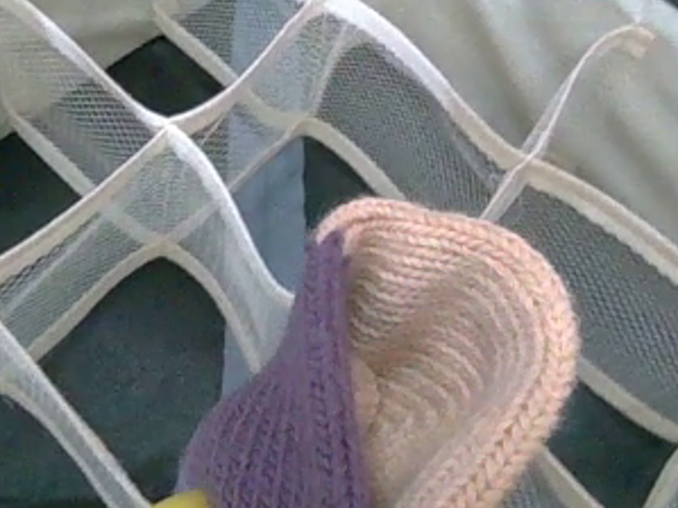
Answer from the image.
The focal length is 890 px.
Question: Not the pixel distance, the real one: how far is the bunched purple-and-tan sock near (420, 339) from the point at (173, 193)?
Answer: 161 mm

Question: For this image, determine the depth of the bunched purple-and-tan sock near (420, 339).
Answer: 90 mm

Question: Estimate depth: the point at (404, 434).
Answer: 89 mm

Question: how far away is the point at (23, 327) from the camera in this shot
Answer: 238 mm

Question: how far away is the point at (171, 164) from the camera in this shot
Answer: 226 mm

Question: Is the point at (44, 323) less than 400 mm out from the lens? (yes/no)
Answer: Yes

